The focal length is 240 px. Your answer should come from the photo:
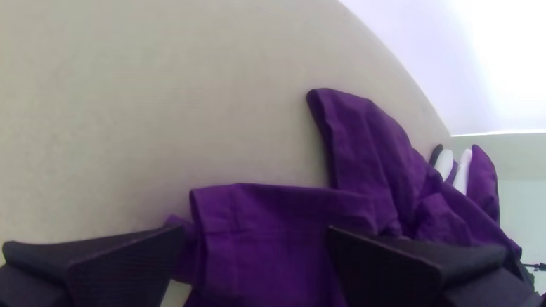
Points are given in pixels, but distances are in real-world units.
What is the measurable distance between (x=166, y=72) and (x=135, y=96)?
0.028 metres

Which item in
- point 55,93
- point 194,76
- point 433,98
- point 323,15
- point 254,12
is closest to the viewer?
point 55,93

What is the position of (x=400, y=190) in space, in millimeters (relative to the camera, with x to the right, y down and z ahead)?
(154, 42, 259)

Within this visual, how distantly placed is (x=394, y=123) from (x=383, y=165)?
7.5 centimetres

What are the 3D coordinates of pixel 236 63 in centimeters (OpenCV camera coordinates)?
(-2.9, -7.4, 18.7)

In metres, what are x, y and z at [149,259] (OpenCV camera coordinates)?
(-0.043, 0.036, 0.070)

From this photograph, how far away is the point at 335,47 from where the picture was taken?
0.267m

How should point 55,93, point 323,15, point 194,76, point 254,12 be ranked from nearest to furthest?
point 55,93, point 194,76, point 254,12, point 323,15

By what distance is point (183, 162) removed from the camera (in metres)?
0.158

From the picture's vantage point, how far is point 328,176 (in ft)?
0.795

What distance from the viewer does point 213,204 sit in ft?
0.433

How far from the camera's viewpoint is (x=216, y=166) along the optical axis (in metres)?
0.173

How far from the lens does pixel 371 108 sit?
0.249 meters

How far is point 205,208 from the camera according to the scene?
12.9 centimetres

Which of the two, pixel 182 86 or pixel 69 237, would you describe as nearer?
pixel 69 237

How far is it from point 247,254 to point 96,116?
0.129 meters

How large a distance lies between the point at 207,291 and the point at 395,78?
1.341 feet

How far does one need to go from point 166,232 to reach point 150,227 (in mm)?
71

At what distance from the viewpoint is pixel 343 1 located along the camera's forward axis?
11.59 inches

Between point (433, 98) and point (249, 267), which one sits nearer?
point (249, 267)

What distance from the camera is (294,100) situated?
22.1 centimetres

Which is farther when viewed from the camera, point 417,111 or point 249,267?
point 417,111

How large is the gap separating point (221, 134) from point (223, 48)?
0.072 m
